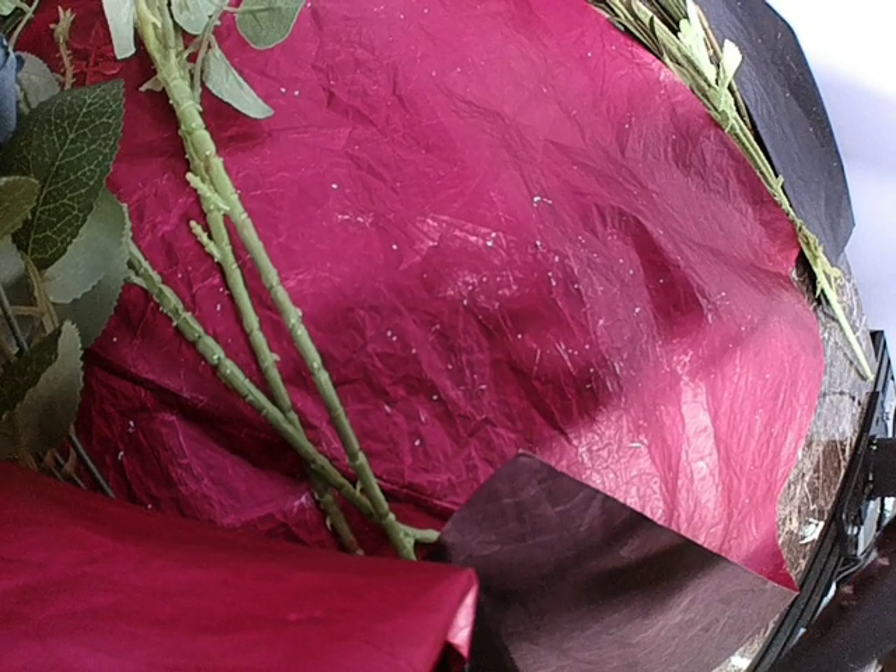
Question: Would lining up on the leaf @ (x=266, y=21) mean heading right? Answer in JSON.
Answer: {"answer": false}

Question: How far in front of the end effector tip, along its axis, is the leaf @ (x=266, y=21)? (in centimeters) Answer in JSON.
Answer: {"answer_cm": 9.9}

